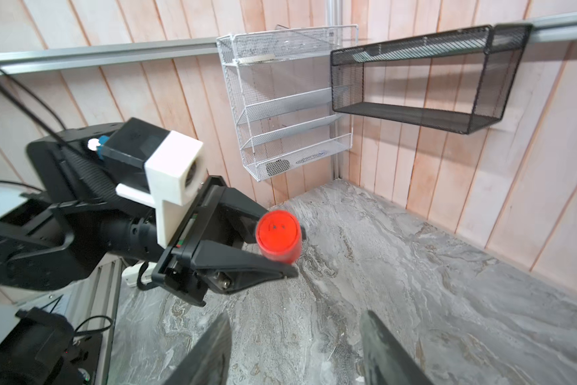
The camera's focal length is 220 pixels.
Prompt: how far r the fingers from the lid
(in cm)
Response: Roughly 7.1 cm

